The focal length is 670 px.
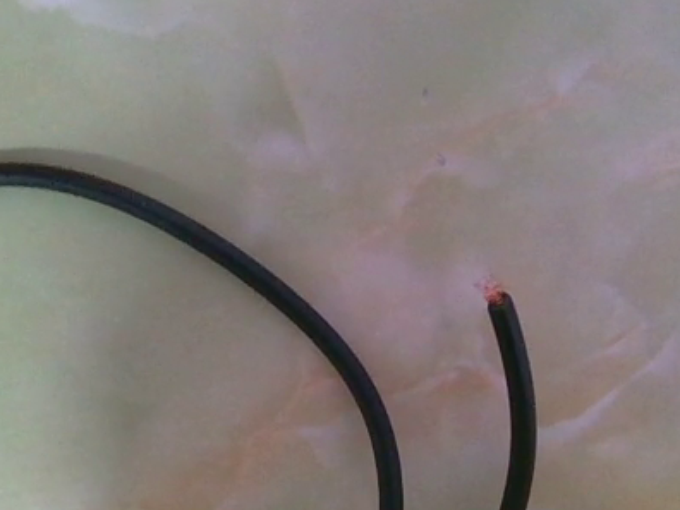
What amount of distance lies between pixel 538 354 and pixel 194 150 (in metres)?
0.053

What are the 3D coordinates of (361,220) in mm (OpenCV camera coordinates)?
(3, -4, 89)

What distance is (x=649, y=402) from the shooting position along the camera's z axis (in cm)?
8.7

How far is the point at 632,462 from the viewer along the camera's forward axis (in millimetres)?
88

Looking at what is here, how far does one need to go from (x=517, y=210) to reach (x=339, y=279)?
0.025 m

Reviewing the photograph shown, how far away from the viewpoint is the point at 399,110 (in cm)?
8.8

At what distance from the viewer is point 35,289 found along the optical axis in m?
0.093

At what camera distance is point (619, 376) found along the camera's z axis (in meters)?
0.087

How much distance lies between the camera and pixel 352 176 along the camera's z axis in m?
0.089

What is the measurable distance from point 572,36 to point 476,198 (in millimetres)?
24

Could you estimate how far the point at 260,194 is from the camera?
9.0 centimetres

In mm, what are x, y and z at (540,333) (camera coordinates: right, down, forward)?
(27, 11, 88)

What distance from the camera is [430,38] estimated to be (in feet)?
0.285

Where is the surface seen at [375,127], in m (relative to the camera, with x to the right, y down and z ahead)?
(0.005, -0.016, 0.088)

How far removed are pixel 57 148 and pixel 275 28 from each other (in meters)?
0.033

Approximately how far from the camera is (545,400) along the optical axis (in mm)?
88

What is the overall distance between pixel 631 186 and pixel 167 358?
0.217 ft
